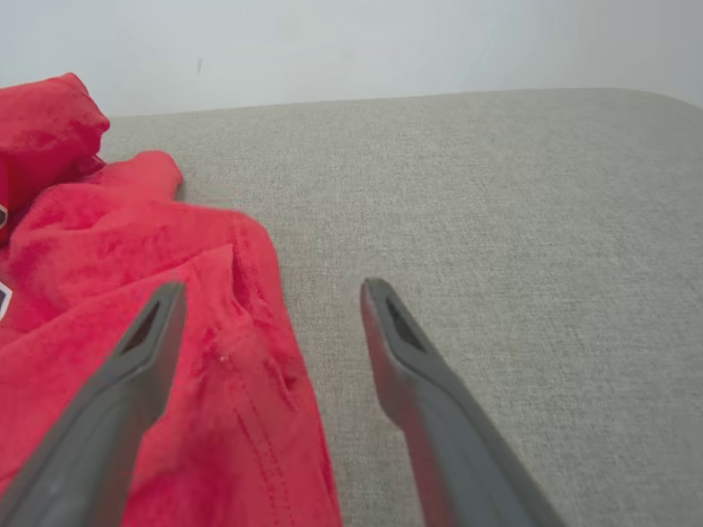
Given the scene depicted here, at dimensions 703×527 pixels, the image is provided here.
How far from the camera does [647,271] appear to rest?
0.211m

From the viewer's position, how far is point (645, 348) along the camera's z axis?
178 mm

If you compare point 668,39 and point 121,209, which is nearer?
point 121,209

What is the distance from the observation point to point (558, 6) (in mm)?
511

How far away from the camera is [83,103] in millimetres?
219

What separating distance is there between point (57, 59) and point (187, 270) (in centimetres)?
52.4

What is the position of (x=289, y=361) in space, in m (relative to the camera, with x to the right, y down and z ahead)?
(-0.023, 0.036, 0.158)

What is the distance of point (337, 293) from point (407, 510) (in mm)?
92

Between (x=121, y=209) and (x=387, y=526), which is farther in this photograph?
(x=121, y=209)

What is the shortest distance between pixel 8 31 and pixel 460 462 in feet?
2.224

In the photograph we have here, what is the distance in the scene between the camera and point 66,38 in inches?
19.43

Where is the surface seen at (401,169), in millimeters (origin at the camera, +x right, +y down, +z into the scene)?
(30, -58, 278)

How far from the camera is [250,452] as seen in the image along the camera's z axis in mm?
131

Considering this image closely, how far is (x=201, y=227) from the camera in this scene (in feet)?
0.599

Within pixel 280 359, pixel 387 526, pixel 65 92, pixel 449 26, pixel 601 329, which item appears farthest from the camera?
pixel 449 26

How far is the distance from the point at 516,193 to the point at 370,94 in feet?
1.140

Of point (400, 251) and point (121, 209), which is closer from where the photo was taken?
point (121, 209)

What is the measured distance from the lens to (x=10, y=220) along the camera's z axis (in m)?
0.197

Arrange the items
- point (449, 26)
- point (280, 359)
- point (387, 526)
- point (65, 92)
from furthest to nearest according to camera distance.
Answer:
point (449, 26) > point (65, 92) > point (280, 359) > point (387, 526)

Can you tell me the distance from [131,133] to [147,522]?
32.1 cm

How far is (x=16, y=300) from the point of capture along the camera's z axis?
183 mm

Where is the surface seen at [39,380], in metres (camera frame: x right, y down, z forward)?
(-0.111, 0.042, 0.141)

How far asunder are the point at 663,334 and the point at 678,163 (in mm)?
162
